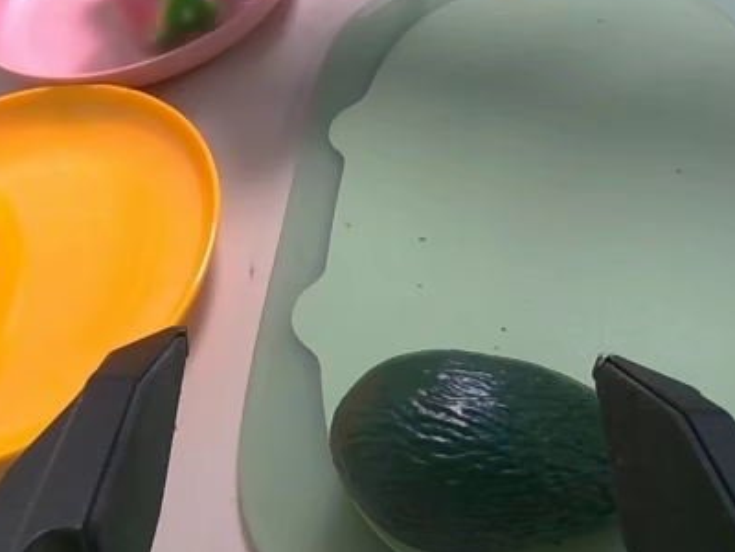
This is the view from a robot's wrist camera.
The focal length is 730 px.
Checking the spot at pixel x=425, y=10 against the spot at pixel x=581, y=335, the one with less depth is the spot at pixel x=581, y=335.
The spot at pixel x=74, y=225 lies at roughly 0.33 metres from the camera.
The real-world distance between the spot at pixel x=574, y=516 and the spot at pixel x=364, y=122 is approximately 0.21 metres.
